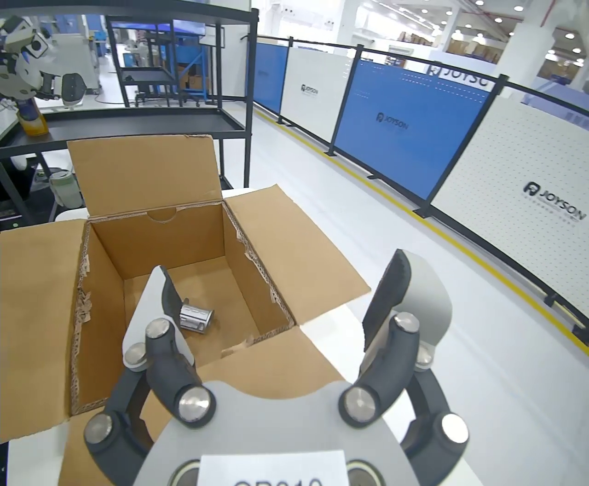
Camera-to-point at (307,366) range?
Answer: 0.217 m
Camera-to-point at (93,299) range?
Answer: 0.293 m
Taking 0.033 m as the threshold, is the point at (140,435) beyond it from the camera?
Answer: yes
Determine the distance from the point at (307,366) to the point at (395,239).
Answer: 1.774 m
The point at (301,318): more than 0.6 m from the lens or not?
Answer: no
